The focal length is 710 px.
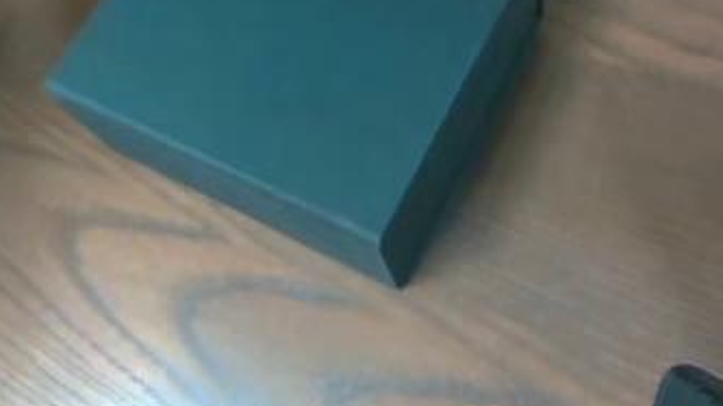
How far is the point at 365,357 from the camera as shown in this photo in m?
0.359

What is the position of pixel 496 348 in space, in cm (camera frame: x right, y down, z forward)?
(6.4, 7.0, 35.0)

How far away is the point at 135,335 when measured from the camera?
38.4cm

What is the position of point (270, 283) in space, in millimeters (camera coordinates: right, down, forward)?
(-50, 43, 381)

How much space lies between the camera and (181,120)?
12.93 inches

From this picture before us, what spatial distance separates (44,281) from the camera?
405 millimetres

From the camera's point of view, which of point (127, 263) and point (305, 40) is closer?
point (305, 40)

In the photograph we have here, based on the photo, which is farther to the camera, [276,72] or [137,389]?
[137,389]

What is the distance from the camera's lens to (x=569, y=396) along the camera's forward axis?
1.108 ft

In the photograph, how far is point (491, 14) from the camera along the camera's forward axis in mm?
319

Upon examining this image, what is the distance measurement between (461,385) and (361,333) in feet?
0.179

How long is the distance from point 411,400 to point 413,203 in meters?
0.100

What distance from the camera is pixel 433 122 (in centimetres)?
30.6

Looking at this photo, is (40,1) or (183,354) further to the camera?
(40,1)

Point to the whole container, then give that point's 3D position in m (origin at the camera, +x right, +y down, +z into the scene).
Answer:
[296, 53], at (-0.031, -0.071, 0.330)

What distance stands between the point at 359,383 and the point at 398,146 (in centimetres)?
12.5

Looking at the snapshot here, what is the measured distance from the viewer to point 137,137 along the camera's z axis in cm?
34.7

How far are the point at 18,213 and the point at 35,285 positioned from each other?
0.051 m
